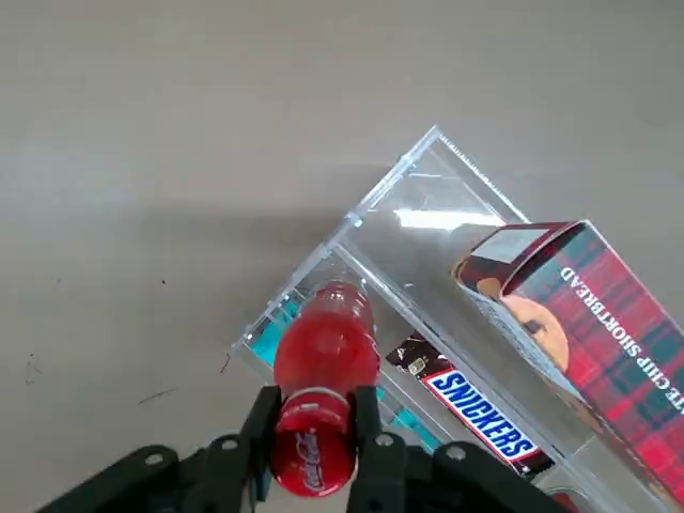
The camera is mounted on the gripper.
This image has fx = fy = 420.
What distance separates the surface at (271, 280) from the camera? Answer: Estimated at 38.9cm.
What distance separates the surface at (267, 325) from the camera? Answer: Estimated at 37.9cm.
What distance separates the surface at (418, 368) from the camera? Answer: Estimated at 29.1cm.
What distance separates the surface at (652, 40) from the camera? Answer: Estimated at 35.5cm.
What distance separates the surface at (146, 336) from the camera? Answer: Estimated at 40.0cm.
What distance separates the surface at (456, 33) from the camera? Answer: Estimated at 36.1cm.
